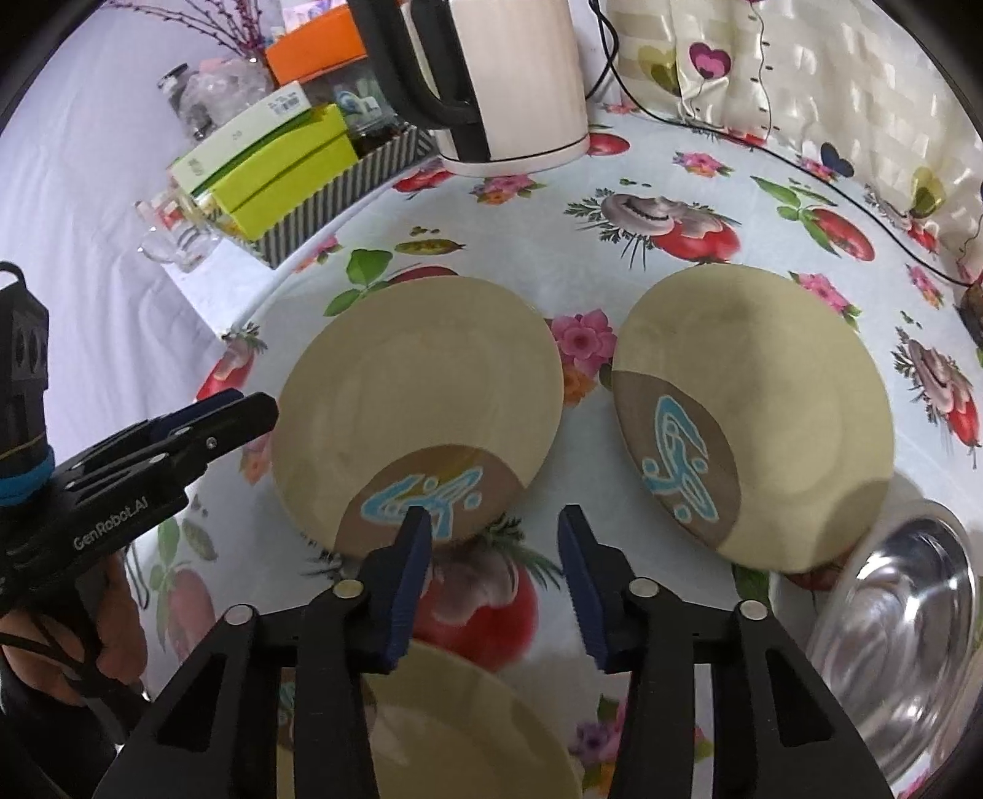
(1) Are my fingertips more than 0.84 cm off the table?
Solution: Yes.
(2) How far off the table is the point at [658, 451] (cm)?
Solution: Approx. 1.7 cm.
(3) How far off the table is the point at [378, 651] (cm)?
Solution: Approx. 8.2 cm.
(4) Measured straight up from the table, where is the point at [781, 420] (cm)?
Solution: Approx. 0.0 cm.
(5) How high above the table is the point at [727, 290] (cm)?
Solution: Approx. 1.8 cm.
